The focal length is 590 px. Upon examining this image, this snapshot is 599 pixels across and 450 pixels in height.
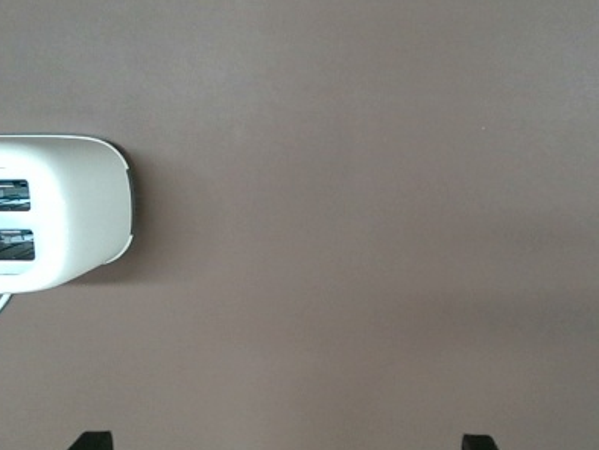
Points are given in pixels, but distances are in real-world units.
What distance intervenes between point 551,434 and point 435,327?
0.186 m

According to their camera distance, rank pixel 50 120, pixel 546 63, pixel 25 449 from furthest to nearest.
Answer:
pixel 25 449
pixel 50 120
pixel 546 63

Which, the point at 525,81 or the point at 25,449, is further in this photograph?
the point at 25,449

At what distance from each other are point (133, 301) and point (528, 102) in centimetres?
47.8

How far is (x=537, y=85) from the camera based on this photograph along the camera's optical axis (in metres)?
0.604

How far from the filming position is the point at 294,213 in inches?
25.12

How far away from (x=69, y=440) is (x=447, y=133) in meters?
0.556

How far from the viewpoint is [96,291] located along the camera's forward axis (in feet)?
2.182

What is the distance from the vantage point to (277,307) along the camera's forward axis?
2.144 ft

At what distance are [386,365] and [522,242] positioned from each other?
201 millimetres

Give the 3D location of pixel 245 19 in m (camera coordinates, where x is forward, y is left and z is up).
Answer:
(0.615, 0.055, 0.211)

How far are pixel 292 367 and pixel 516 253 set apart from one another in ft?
0.909

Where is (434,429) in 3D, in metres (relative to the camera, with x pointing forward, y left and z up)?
(0.660, -0.154, -0.235)

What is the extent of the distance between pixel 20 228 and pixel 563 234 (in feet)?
1.746

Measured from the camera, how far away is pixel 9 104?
0.643 m

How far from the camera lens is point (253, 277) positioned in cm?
65.1

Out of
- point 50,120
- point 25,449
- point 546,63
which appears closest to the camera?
point 546,63

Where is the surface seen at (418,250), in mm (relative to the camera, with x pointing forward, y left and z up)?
(634, -129, -27)

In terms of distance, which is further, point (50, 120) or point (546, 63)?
point (50, 120)

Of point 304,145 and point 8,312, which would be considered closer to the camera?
point 304,145

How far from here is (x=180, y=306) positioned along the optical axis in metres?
0.660

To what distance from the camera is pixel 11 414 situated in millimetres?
692

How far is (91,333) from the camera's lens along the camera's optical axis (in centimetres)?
67.2
